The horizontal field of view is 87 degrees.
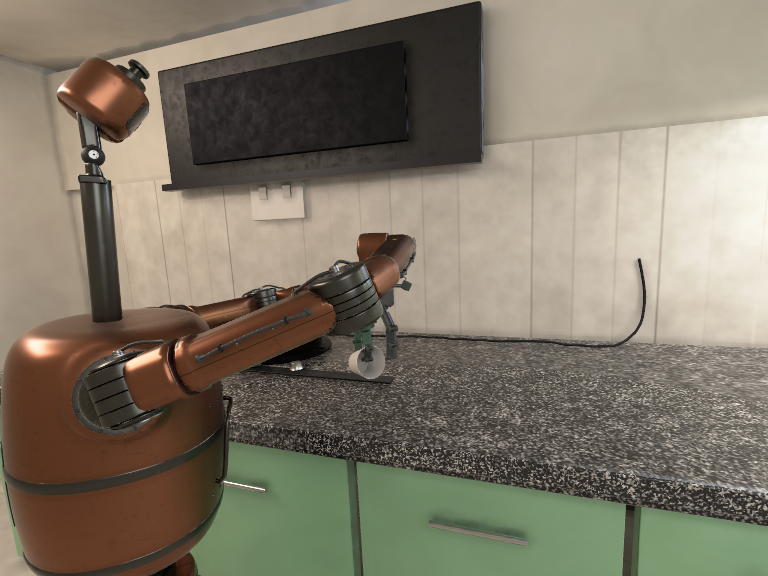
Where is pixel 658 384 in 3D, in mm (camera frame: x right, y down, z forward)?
(956, 336, 1402)

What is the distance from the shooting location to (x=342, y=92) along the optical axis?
2058mm

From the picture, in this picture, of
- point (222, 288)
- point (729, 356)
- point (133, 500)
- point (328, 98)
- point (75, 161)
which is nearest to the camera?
point (133, 500)

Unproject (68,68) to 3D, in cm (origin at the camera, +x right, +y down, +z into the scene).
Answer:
(-225.9, -157.2, 288.3)

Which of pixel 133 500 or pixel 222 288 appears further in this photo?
pixel 222 288

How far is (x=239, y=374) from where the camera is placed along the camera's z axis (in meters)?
1.694

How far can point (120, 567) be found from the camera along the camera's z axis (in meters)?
0.721

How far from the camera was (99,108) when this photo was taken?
2.384ft

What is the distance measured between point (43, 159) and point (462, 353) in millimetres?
3190

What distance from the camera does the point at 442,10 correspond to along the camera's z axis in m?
1.882

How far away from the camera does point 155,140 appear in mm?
2646

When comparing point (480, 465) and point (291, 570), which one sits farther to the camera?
point (291, 570)

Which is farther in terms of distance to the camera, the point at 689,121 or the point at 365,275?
the point at 689,121

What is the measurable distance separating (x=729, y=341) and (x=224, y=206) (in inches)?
107.33

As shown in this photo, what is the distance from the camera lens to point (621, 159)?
1.793 meters

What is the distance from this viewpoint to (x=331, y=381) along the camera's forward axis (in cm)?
157.0

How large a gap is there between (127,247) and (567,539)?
3.039m

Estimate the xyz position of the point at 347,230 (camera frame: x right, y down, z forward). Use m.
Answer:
(-0.206, -0.324, 2.271)

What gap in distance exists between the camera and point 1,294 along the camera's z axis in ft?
8.619

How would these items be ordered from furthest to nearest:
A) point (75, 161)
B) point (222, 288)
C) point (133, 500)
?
point (75, 161)
point (222, 288)
point (133, 500)

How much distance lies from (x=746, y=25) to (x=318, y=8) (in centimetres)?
199.3

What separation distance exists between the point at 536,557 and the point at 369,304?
91.8 cm

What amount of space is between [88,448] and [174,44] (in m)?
2.651
